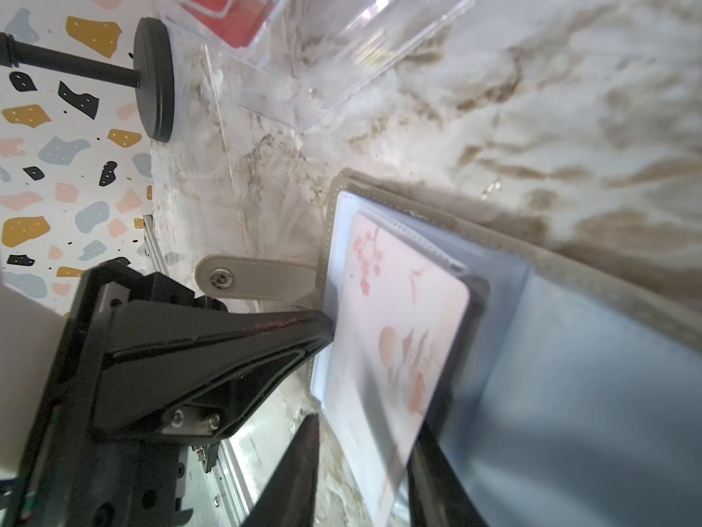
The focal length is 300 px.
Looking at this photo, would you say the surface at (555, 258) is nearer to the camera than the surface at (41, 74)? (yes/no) yes
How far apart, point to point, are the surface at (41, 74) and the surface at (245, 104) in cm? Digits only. 40.7
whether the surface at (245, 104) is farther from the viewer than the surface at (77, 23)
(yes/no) no
